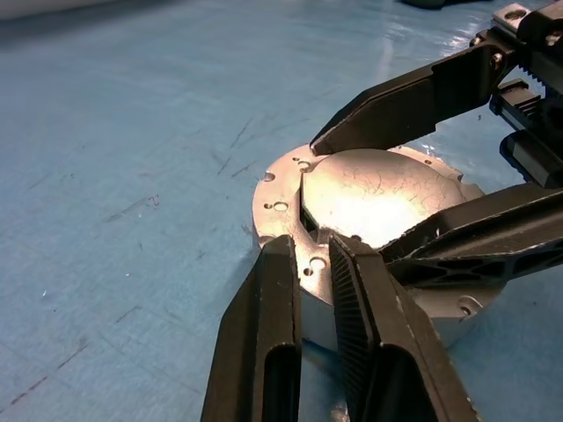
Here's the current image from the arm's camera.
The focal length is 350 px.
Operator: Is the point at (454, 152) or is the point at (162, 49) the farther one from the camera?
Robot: the point at (162, 49)
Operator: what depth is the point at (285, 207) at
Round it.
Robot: 5 in
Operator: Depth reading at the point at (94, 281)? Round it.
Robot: 5 in
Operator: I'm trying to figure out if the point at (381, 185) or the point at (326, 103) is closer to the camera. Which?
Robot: the point at (381, 185)
